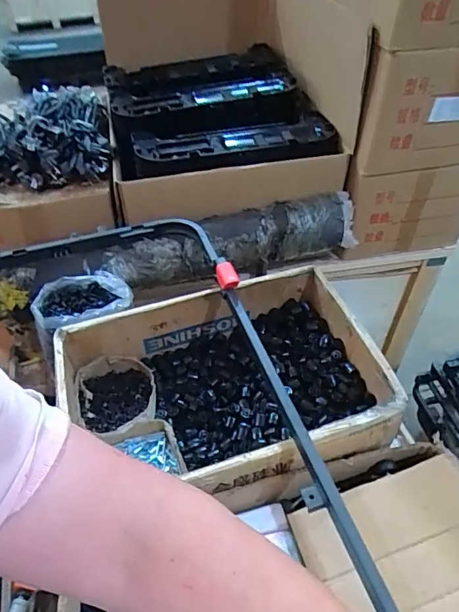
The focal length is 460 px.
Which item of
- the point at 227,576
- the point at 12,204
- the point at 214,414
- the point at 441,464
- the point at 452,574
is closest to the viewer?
the point at 227,576

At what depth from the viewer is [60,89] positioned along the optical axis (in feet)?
4.50

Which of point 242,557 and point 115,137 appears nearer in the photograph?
point 242,557

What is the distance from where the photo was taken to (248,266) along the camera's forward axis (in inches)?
40.95

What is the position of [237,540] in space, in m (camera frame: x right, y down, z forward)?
(0.005, 0.152, 0.296)

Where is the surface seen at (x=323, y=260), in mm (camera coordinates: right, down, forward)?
(251, -122, 1219)

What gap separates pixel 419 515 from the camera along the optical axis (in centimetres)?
63.7

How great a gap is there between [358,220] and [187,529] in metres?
0.97

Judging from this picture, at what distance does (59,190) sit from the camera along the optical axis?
3.286 feet

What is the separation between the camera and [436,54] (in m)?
0.87

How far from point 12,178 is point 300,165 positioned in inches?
25.43

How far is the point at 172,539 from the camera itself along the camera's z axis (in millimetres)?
288

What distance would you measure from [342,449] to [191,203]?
2.227 feet

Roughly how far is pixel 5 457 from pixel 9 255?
75.1 centimetres

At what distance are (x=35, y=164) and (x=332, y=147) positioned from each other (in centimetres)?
66.8

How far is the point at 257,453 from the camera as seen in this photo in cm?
65.4

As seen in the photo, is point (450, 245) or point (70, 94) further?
point (70, 94)

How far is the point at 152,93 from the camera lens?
1249 millimetres

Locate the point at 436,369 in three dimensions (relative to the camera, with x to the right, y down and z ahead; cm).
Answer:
(66.4, 20.3, 146.7)

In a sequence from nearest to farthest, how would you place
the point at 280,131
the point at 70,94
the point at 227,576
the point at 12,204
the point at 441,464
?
the point at 227,576
the point at 441,464
the point at 12,204
the point at 280,131
the point at 70,94

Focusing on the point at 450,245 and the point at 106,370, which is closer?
the point at 106,370

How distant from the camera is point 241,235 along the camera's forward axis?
0.99m

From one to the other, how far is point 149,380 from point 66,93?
972 mm
